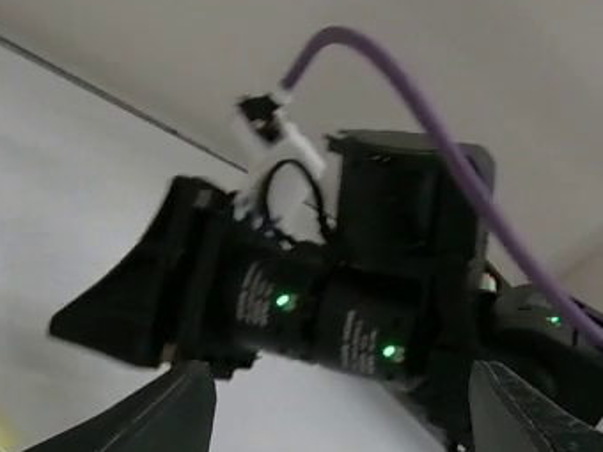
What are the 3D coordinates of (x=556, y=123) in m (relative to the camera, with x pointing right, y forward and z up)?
(0.292, 0.788, 0.118)

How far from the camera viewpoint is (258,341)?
0.332 m

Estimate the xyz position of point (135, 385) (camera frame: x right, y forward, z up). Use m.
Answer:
(-0.108, 0.458, -0.105)

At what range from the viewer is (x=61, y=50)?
0.646 metres

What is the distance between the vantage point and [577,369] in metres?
0.271

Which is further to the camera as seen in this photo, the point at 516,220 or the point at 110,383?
the point at 516,220

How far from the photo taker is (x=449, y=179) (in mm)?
284

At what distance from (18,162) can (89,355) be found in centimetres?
16.2

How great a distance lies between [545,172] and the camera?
845 millimetres

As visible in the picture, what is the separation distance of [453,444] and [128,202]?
14.61 inches

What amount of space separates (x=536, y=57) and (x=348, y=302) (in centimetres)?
50.8

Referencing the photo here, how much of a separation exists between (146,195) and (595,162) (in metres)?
0.552

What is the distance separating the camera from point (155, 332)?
34.1 cm

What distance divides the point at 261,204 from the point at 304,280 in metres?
0.048

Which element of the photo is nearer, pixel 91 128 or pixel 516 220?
pixel 91 128

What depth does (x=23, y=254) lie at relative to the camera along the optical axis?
470 millimetres

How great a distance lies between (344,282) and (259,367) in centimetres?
25.4

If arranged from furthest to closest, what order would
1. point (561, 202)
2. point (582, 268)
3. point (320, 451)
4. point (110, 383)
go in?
point (582, 268)
point (561, 202)
point (320, 451)
point (110, 383)

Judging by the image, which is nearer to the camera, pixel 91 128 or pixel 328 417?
pixel 328 417

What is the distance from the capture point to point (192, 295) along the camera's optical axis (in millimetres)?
336

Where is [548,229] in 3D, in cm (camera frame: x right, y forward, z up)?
(33.8, 92.7, -0.4)

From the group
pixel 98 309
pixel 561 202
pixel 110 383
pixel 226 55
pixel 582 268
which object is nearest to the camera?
pixel 98 309

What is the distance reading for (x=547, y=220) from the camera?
91.4 cm
